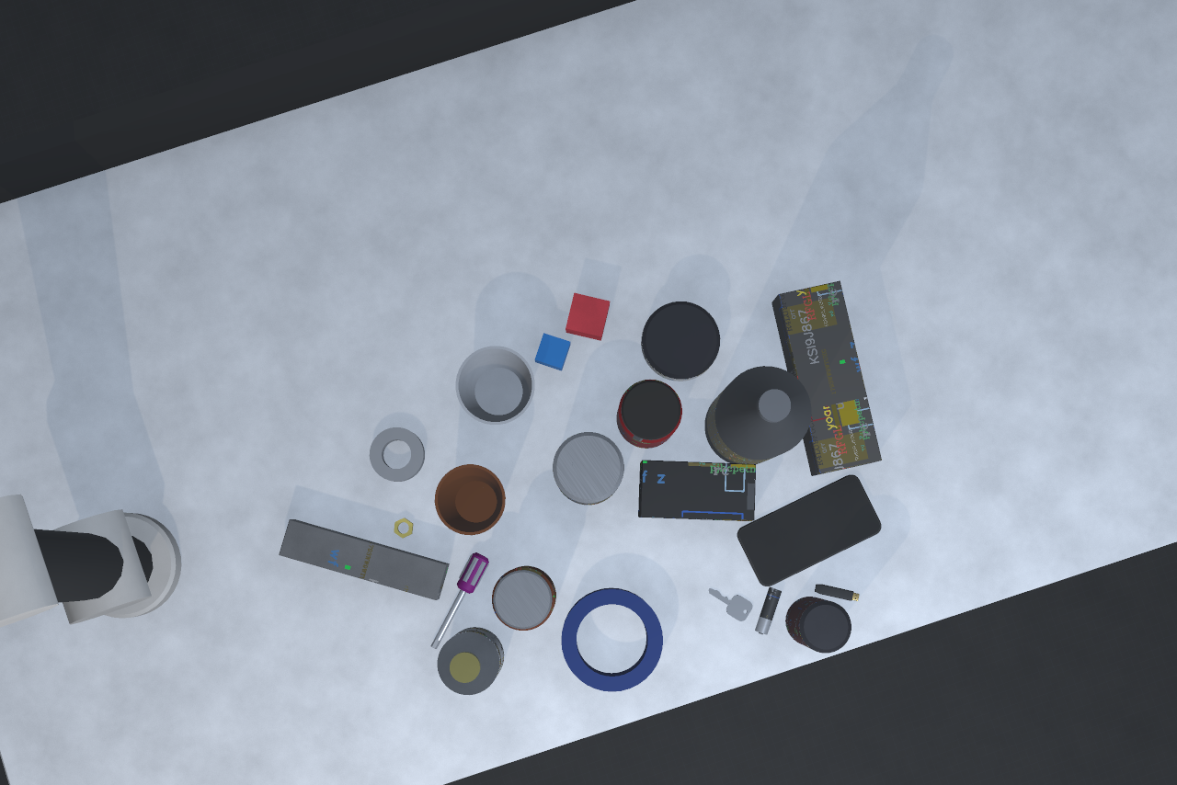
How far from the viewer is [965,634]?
283.4 cm

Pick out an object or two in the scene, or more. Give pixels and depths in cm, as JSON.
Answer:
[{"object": "can", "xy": [818, 624], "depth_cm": 181.8}]

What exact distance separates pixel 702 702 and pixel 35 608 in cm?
157.6

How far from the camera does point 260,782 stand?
6.353 feet

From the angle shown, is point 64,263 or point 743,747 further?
point 743,747

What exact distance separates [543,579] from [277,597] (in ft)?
1.044

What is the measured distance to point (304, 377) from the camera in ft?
6.469

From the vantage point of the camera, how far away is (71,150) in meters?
1.879

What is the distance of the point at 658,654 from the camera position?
190.1cm

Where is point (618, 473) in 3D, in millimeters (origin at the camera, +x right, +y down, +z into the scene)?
(31, 84, 1854)

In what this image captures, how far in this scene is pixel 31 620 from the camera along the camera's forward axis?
1950mm

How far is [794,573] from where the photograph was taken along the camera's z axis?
6.391 feet

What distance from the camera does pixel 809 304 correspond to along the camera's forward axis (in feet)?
6.264

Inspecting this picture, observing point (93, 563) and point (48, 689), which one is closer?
point (93, 563)

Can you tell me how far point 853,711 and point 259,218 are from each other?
4.393ft

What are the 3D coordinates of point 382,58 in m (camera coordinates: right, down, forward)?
(-0.220, -0.356, 1.913)

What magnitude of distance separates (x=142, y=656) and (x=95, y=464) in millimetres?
216

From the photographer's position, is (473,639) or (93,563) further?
(473,639)
